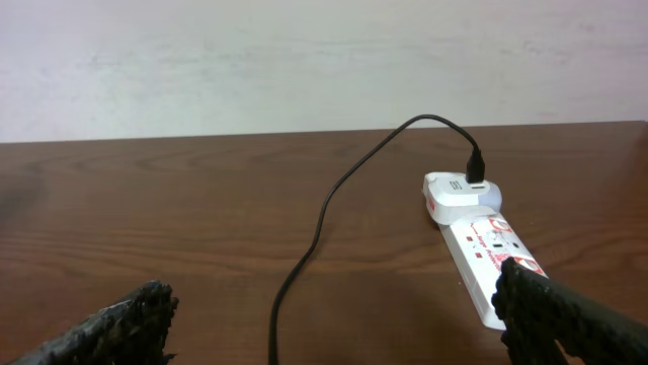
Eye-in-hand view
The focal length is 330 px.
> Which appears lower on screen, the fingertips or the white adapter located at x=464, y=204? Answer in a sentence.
In the photo, the fingertips appear lower than the white adapter located at x=464, y=204.
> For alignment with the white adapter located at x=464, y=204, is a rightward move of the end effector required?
Yes.
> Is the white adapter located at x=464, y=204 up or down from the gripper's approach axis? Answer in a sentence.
In the gripper's frame, the vertical direction toward the white adapter located at x=464, y=204 is down.
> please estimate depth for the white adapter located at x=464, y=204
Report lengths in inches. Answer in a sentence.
The z-distance from the camera to the white adapter located at x=464, y=204 is 12.7 inches.
